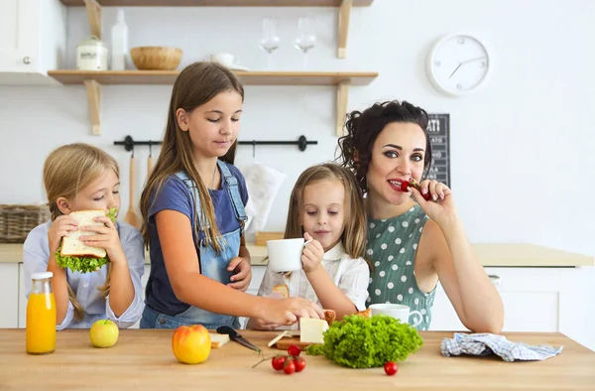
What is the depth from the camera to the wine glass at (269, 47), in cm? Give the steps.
Edge pixels: (272, 18), (266, 70)
Real size across the line of sight ≈ 23.6 cm
Size in pixels = √((272 - 266)² + (70 - 18)²) = 52 px
Focal length ≈ 700 px
Distance from the camera = focal length · real size / size in pixels = 700 · 23.6 / 52 = 317.7 cm
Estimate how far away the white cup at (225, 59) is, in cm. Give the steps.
Edge pixels: (210, 54), (236, 65)
Real size across the line of sight ≈ 12.4 cm
Size in pixels = √((236 - 210)² + (65 - 54)²) = 28 px
Distance from the camera = focal length · real size / size in pixels = 700 · 12.4 / 28 = 310.0 cm
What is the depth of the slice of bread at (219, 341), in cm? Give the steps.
Edge pixels: (210, 340), (229, 340)
Real size across the line of sight ≈ 3.9 cm
Size in pixels = 229 - 210 = 19 px
Distance from the camera = focal length · real size / size in pixels = 700 · 3.9 / 19 = 143.7 cm
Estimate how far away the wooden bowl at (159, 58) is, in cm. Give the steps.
Edge pixels: (130, 56), (182, 56)
Real size across the line of sight ≈ 23.3 cm
Size in pixels = 182 - 130 = 52 px
Distance from the camera = focal length · real size / size in pixels = 700 · 23.3 / 52 = 313.7 cm
